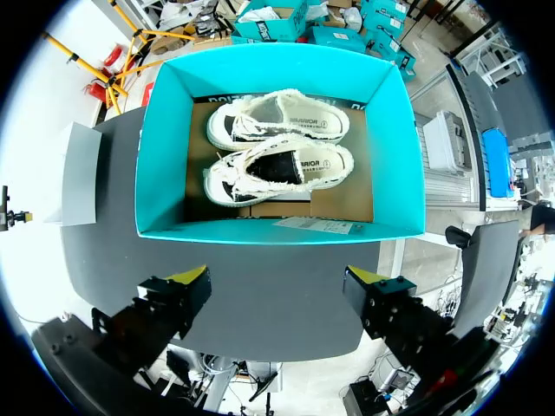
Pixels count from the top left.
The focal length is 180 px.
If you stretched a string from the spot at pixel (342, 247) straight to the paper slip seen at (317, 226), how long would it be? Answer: Around 0.137 m, point to point.
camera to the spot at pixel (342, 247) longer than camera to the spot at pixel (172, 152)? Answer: Yes
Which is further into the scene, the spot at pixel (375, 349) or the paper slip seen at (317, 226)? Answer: The more distant is the spot at pixel (375, 349).
